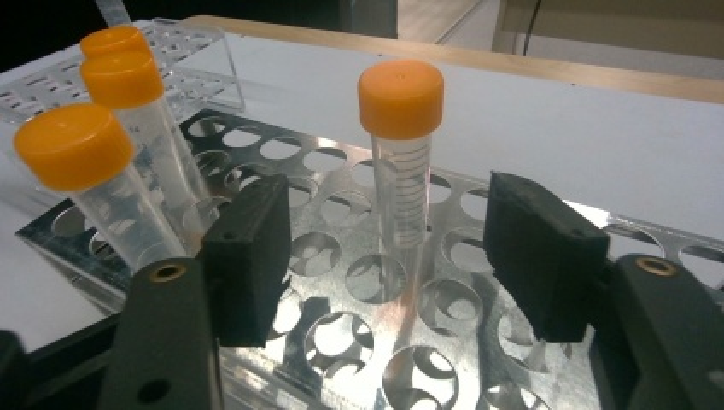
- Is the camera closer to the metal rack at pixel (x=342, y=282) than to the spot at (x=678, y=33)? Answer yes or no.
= Yes.
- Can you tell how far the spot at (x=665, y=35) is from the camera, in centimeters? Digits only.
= 118.3
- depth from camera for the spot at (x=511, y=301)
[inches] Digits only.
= 4.2
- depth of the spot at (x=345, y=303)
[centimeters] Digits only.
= 10.9
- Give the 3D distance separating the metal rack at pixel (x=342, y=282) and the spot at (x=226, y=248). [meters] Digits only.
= 0.052
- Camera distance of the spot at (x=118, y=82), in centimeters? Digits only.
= 10.9
